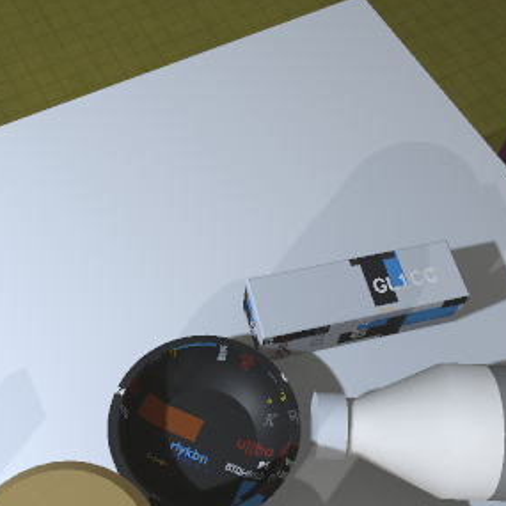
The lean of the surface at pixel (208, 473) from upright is 90°.
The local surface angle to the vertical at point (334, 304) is 90°.
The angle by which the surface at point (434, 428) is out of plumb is 60°.
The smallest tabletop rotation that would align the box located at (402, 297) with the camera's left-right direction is 15°.
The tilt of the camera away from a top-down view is 31°.
